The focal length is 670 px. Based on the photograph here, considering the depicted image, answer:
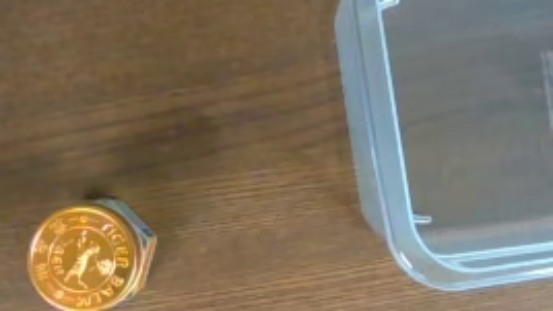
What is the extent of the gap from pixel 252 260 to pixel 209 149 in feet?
0.171

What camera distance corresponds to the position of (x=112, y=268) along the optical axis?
0.775 ft

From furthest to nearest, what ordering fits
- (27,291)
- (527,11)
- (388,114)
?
(527,11) → (27,291) → (388,114)

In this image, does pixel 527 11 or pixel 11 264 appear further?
pixel 527 11

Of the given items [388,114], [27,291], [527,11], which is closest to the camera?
[388,114]

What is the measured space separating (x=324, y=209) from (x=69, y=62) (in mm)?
129

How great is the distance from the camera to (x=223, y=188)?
29.3 centimetres

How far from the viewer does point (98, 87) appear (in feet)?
0.966

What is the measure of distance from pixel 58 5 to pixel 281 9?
98 millimetres

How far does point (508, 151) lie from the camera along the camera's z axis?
0.300m

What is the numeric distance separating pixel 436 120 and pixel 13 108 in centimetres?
18.5

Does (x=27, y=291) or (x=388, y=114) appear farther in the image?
(x=27, y=291)

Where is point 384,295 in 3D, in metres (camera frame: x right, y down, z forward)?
(0.048, 0.062, 0.292)

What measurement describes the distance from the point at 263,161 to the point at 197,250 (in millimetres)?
48

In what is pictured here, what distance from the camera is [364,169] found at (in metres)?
0.293

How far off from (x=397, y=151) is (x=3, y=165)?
17.8 cm

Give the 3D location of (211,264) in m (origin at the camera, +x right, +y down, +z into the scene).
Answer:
(-0.028, 0.048, 0.289)

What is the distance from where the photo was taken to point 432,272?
197 mm

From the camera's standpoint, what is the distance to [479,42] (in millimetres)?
304

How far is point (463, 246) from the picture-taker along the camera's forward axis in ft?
0.968

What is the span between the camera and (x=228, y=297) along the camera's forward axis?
11.35 inches

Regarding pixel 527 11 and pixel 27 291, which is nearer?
pixel 27 291

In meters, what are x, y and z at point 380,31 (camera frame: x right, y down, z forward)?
(0.031, -0.037, 0.203)
